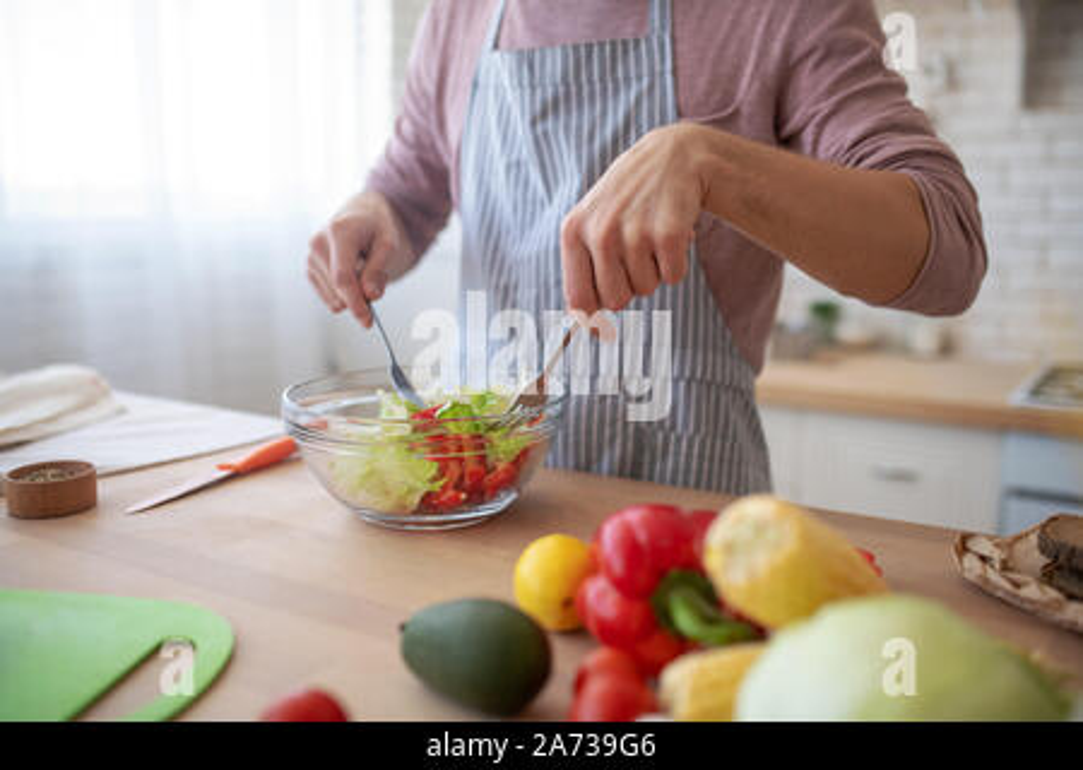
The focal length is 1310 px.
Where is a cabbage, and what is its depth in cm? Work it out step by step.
Pixel: (879, 667)
Edges: (754, 665), (1069, 701)
Size in the image = √((1069 - 754)² + (701 - 665)²) = 317 px
Real size ≈ 15.4 cm
Distance from the camera = focal length × real size / size in the image = 1310 × 15.4 / 317 = 63.6 cm
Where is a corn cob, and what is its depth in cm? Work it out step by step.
Pixel: (783, 561)
Edges: (706, 542), (886, 588)
Size in the image = √((886 - 706)² + (588 - 542)²) = 186 px
Real size ≈ 9.9 cm
Distance from the camera = focal length × real size / size in the image = 1310 × 9.9 / 186 = 69.7 cm
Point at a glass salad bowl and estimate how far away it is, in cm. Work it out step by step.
Pixel: (417, 448)
Edges: (287, 431), (540, 463)
Size in the image = √((540 - 287)² + (463 - 431)²) = 255 px
Real size ≈ 21.9 cm
Distance from the camera = focal length × real size / size in the image = 1310 × 21.9 / 255 = 112.5 cm
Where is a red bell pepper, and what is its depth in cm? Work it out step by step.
Pixel: (653, 588)
Edges: (629, 508), (677, 655)
Size in the image = √((677 - 629)² + (655 - 508)²) = 155 px
Real size ≈ 9.3 cm
Distance from the camera = focal length × real size / size in the image = 1310 × 9.3 / 155 = 78.6 cm
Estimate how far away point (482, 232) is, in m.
1.586
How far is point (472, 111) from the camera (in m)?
1.575
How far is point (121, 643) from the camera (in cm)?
90.0
